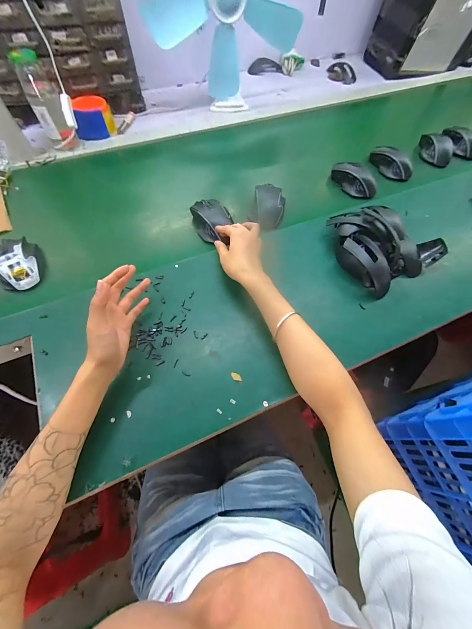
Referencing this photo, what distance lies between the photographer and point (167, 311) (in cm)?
43.2

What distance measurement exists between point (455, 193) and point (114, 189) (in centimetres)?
87.5

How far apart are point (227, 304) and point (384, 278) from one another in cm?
27.9

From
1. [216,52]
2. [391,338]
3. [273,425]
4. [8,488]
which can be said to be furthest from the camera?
[216,52]

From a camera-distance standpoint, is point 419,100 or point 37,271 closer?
point 37,271

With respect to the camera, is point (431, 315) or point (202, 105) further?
point (202, 105)

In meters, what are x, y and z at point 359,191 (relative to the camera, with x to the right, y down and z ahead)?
(0.282, -0.281, 0.582)

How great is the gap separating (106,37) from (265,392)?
2.678 ft

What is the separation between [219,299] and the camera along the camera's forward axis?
0.447 metres

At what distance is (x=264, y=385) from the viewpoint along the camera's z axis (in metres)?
0.385

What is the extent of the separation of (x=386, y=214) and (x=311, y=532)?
591 millimetres

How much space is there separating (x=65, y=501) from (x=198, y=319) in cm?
28.5

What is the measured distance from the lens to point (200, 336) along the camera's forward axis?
0.415 metres

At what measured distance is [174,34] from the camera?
566 mm

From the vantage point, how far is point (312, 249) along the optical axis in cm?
50.9

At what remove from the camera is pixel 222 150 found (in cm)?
74.9

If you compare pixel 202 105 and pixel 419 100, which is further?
pixel 419 100

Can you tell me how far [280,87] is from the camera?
79.4 centimetres

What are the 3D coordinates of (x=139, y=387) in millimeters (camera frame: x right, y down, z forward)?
(-144, 109, 378)

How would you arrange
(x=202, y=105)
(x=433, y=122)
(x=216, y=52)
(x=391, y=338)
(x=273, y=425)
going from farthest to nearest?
(x=433, y=122), (x=202, y=105), (x=216, y=52), (x=273, y=425), (x=391, y=338)

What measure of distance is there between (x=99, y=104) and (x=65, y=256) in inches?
14.77

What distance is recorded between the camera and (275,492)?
44.4 centimetres

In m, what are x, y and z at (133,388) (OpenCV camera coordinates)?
(-0.152, 0.110, 0.376)
